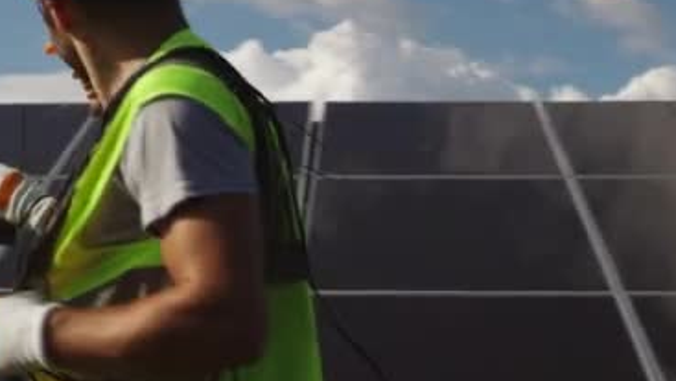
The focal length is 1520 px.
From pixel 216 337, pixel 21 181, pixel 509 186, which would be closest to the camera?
pixel 216 337

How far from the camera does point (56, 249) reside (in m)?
3.07

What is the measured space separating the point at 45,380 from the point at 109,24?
2.60 ft

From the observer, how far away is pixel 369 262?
7.79 meters

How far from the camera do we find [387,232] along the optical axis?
8.17m

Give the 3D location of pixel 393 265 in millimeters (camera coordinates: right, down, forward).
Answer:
(280, 383, 7757)

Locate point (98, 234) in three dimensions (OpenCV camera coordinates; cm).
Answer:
(-48, 9, 300)

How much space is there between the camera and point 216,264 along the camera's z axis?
8.60 feet

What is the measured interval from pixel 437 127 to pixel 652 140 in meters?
1.38

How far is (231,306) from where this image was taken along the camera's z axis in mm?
2644

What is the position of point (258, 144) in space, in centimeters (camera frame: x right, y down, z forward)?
(-15, -9, 292)

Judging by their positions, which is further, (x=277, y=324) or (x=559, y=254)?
(x=559, y=254)

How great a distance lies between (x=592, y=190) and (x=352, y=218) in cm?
144

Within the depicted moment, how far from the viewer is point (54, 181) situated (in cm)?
874

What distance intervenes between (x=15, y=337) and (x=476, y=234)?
534 cm

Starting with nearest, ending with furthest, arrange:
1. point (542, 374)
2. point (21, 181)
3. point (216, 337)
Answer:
1. point (216, 337)
2. point (21, 181)
3. point (542, 374)

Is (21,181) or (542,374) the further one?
(542,374)

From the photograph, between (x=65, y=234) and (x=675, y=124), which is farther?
(x=675, y=124)

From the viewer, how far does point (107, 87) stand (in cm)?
299

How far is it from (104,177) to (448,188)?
238 inches

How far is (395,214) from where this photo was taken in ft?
27.6

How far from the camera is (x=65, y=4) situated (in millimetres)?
2979

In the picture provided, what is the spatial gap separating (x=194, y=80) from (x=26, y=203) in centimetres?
107
